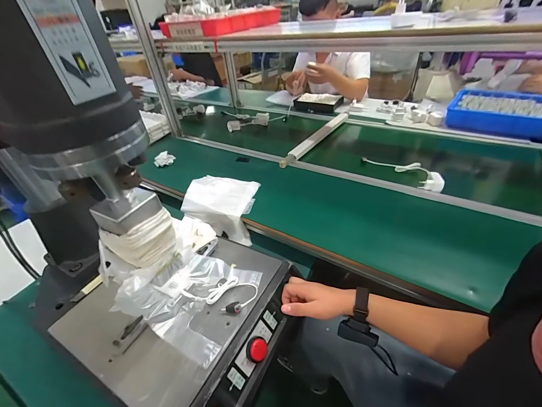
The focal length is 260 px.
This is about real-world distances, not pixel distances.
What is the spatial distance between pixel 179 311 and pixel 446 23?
2.866 ft

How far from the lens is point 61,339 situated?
0.496m

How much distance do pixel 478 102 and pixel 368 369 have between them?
1.127 m

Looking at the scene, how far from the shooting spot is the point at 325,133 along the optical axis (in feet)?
3.497

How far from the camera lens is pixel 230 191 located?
81.1 cm

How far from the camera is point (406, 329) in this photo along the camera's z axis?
18.07 inches

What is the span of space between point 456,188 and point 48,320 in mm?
1384

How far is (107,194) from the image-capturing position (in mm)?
389

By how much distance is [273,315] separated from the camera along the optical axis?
1.802 ft

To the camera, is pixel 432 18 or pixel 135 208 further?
pixel 432 18

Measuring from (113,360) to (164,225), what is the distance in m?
0.261

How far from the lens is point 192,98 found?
1.748 meters

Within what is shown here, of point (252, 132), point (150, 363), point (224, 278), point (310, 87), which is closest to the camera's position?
point (150, 363)

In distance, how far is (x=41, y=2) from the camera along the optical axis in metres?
0.234

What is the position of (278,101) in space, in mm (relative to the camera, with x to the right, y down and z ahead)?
(43, -575, 1488)

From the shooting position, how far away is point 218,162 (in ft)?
3.417

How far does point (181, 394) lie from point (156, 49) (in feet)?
3.797

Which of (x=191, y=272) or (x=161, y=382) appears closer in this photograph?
(x=161, y=382)

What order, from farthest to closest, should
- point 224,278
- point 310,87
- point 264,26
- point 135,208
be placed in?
point 310,87 > point 264,26 > point 224,278 > point 135,208

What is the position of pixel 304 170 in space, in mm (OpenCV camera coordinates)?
(113, -113, 896)

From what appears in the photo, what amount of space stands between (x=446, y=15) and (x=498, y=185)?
0.740 metres

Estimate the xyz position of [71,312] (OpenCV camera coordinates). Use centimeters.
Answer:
(-40.6, 22.3, 53.5)

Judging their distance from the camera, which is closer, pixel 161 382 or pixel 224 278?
pixel 161 382
